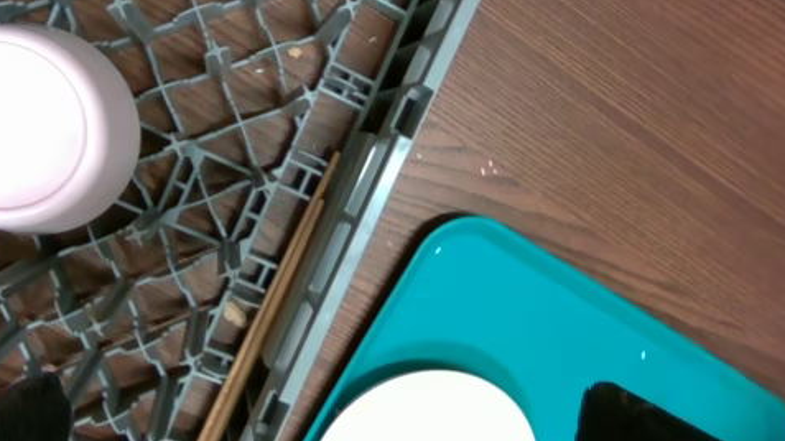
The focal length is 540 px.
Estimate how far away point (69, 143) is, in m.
0.265
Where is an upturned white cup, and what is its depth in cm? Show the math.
Position in the image: (13, 125)
Opposite edges: (15, 25), (15, 232)
Span in the image = 232 - 25 = 207 px
Physical span: about 10.3 cm
Distance from the camera = focal length * physical span / span in the image = 540 * 10.3 / 207 = 26.9 cm
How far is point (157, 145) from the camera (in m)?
0.355
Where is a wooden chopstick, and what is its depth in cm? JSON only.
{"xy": [267, 326], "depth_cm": 37.5}
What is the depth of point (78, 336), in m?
0.359
